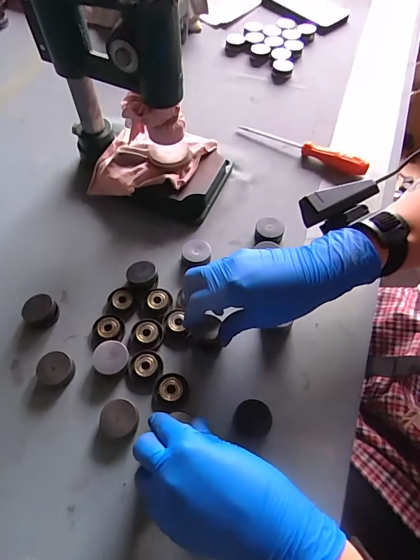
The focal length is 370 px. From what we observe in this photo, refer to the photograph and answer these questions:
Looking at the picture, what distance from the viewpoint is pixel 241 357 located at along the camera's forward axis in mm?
358

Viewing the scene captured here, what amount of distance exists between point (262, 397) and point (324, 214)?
18.2 cm

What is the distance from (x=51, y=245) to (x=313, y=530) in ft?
1.246

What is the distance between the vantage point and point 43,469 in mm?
312

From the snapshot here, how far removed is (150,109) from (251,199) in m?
0.165

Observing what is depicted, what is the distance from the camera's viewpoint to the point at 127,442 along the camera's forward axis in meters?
0.318

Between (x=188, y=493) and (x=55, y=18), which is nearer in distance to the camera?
(x=188, y=493)

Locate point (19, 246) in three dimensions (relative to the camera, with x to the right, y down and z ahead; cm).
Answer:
(-22.9, -4.0, 43.8)

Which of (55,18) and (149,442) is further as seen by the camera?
(55,18)

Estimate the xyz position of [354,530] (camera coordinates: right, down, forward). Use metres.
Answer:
(0.130, 0.226, 0.332)

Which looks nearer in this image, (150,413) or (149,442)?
(149,442)

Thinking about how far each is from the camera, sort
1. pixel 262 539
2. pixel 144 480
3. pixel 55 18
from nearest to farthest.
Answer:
pixel 262 539
pixel 144 480
pixel 55 18

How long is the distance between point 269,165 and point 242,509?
413mm

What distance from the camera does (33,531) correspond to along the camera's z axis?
0.941 feet

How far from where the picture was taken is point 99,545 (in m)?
0.286

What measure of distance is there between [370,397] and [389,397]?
0.037 meters

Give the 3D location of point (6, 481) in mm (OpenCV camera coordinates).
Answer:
(-172, 170, 307)

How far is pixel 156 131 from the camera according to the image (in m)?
0.407

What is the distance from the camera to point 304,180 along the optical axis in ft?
1.604

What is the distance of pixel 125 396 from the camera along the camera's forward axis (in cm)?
34.2

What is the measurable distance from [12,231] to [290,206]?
34.8 centimetres

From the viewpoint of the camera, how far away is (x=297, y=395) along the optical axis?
0.351m

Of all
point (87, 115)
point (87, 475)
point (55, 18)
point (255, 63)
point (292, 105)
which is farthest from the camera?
point (255, 63)
